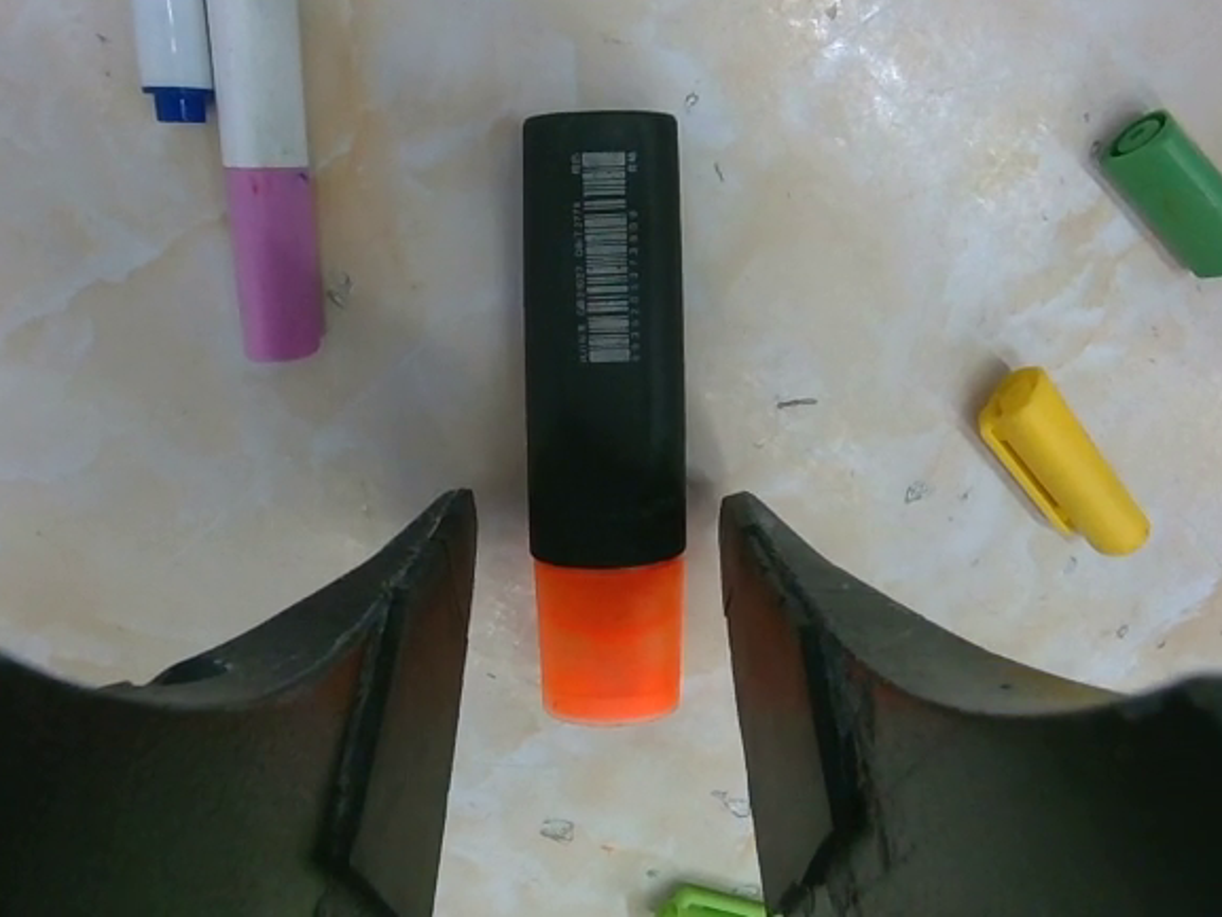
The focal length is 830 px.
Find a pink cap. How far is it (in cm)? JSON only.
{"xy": [274, 227], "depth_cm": 12.7}
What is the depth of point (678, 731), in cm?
17.2
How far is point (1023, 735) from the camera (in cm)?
4.4
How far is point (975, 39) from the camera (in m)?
0.135
